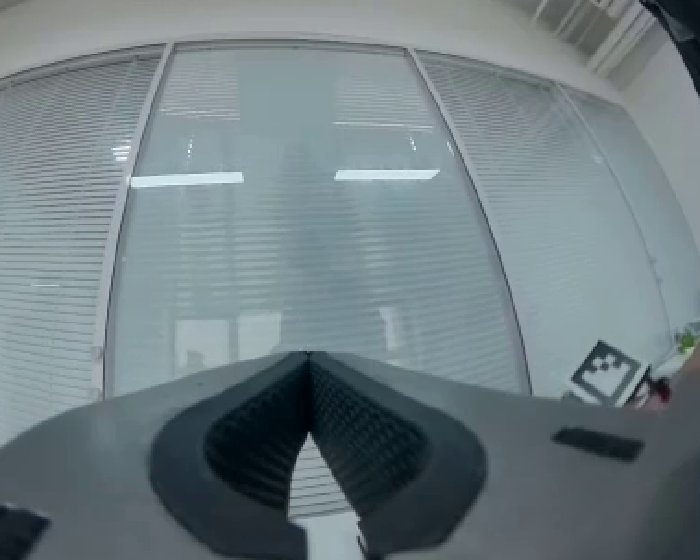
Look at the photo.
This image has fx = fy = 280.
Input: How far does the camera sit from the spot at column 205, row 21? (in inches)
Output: Somewhere near 32.4 inches.
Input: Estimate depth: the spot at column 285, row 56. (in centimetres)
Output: The depth is 87.3 centimetres.
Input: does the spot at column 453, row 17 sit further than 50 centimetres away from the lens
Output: yes
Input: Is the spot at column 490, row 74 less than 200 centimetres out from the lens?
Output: yes
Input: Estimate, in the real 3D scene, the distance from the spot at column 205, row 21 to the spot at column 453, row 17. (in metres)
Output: About 1.545 metres.
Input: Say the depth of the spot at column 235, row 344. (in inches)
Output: 24.2 inches or so.
